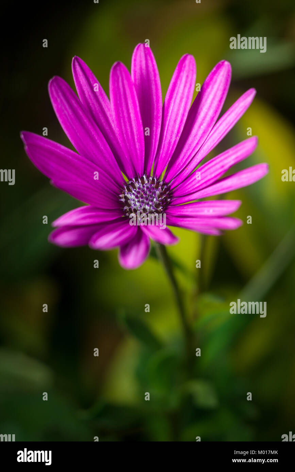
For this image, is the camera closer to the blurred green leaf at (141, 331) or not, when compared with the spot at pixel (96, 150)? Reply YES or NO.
NO
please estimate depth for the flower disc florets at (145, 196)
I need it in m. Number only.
0.182
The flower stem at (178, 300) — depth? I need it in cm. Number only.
16.9
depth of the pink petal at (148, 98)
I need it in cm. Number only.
16.4
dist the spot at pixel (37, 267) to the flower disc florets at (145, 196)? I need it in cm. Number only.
7.8
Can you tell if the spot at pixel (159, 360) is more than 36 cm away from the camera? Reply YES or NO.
NO
